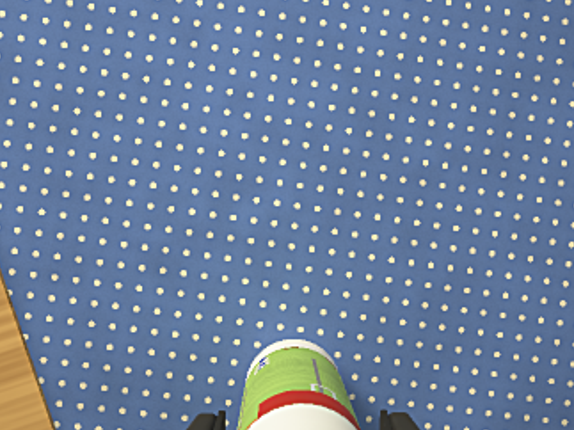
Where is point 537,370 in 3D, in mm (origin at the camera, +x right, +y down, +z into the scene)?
(138, 85, 272)

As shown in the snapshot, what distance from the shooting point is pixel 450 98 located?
26.9 cm

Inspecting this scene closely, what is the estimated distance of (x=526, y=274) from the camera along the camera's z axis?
0.891 ft

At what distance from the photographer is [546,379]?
0.27m

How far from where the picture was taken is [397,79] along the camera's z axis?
0.27 meters

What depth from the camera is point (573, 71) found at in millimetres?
270

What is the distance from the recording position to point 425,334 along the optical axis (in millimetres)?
271

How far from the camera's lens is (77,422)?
0.880 feet

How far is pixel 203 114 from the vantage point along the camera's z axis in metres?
0.27

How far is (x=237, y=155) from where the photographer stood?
268 millimetres
